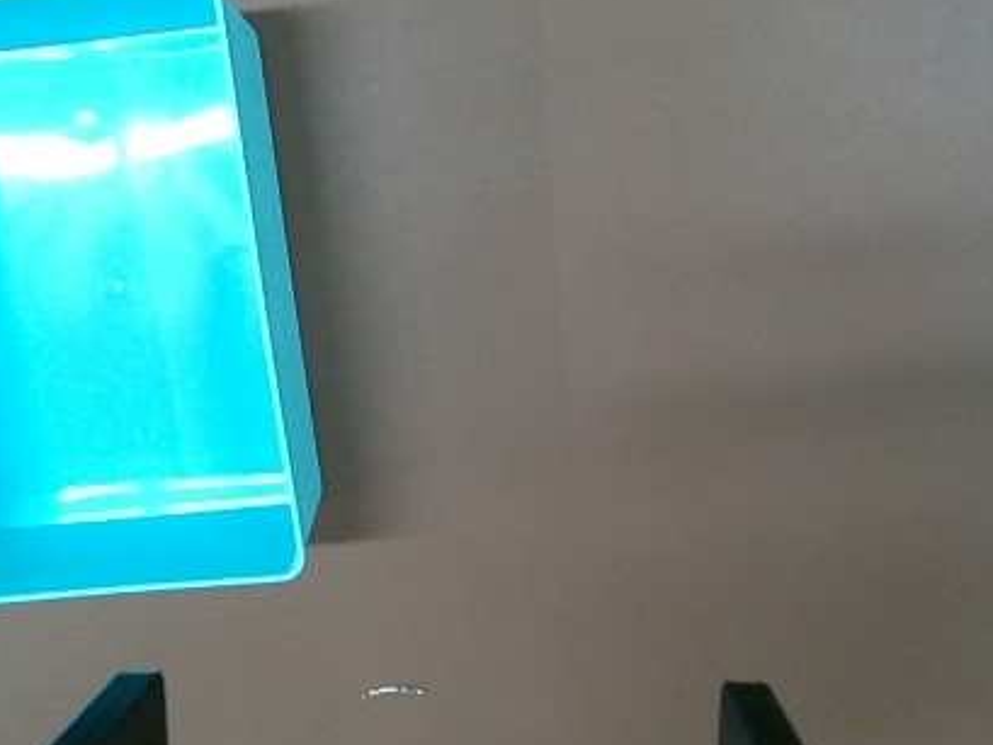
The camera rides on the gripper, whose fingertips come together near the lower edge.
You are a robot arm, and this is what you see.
Sideways distance, fingertips to the empty bin at 275,287? Round it.
Best guess: 0.12 m to the left.
Distance of the empty bin at 275,287 from the lens? Round it.
Estimated at 0.54 m.
Wrist camera view: which way, up or down, to aim the gripper at the empty bin at 275,287?
Shift up.
